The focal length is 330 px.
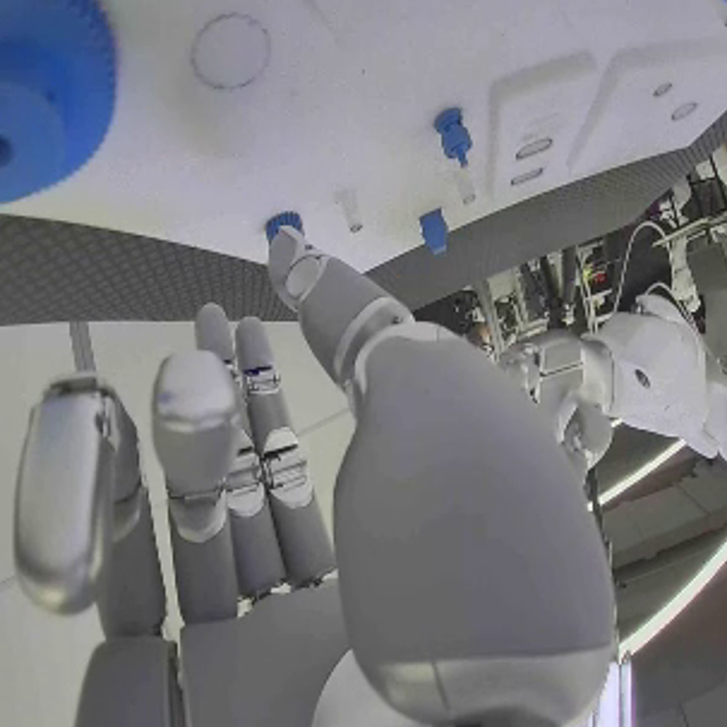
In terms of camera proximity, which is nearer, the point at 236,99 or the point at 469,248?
the point at 236,99

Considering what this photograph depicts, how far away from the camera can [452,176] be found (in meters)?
0.19

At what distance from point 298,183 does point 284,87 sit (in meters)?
0.06

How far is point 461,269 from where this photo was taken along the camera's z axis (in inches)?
18.87

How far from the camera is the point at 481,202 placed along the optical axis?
247 mm

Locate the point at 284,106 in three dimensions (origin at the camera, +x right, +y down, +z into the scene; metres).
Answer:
(-0.028, -0.076, 0.104)

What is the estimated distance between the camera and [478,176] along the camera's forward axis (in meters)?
0.20

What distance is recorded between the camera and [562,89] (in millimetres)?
117

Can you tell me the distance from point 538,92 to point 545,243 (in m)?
0.42

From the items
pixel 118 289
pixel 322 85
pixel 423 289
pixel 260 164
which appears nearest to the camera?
pixel 322 85

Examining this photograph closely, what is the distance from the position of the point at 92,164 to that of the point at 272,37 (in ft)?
0.23

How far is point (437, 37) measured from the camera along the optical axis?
9.2cm

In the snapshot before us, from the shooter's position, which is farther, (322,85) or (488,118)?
(488,118)

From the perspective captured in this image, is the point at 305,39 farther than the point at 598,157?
No

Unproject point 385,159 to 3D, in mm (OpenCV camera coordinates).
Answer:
(12, -86, 158)

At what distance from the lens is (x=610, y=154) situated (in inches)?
7.81

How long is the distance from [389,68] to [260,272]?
169 mm

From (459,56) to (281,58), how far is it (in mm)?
67

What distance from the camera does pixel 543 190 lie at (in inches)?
9.86

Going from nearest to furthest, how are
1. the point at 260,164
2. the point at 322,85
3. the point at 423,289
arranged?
the point at 322,85 → the point at 260,164 → the point at 423,289

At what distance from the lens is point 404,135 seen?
5.67 inches

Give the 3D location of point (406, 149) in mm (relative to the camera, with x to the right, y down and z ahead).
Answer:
(23, -89, 156)
